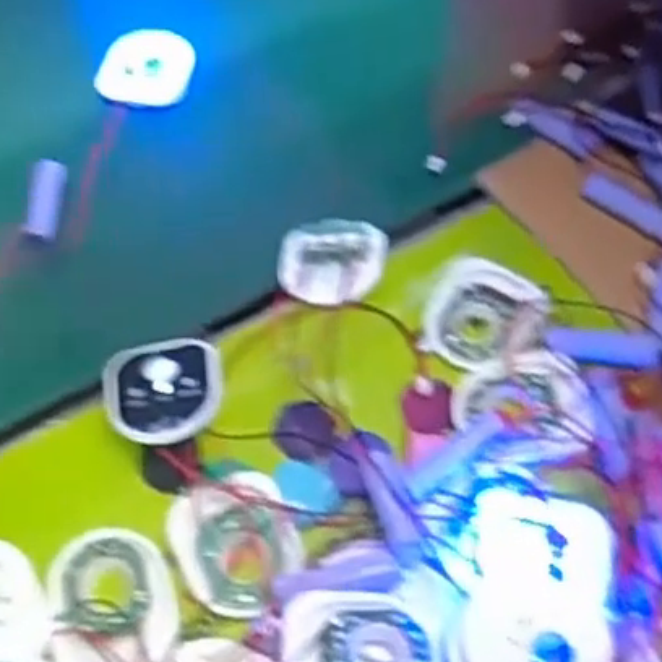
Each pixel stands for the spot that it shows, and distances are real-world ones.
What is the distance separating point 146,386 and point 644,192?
25.5 cm

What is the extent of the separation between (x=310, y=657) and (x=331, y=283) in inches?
7.05

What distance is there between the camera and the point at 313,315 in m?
0.471

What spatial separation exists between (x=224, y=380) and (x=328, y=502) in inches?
2.87

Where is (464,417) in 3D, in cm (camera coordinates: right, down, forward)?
(5.9, 3.8, 44.7)

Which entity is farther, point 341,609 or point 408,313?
point 408,313

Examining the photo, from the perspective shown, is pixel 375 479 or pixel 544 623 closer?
pixel 544 623

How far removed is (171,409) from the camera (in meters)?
0.435

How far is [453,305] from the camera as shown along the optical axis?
1.563 feet

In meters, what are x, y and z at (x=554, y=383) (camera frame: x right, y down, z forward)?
(0.098, 0.023, 0.446)

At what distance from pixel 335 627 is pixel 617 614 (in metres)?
0.104

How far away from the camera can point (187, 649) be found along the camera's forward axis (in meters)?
0.388

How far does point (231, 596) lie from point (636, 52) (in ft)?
1.089

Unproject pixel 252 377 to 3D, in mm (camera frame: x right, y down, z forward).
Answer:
(-36, 21, 457)

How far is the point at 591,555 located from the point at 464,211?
19.9cm

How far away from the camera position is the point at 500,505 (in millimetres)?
407

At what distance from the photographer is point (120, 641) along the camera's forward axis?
0.383 meters

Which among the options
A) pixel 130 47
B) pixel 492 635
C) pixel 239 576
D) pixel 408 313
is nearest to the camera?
pixel 492 635

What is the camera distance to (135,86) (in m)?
0.580

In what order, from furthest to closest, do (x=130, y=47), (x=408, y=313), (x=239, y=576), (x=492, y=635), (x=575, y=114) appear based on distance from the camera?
1. (x=130, y=47)
2. (x=575, y=114)
3. (x=408, y=313)
4. (x=239, y=576)
5. (x=492, y=635)

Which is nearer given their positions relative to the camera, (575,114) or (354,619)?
(354,619)

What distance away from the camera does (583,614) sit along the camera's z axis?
1.219 ft

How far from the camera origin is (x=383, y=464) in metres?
0.419
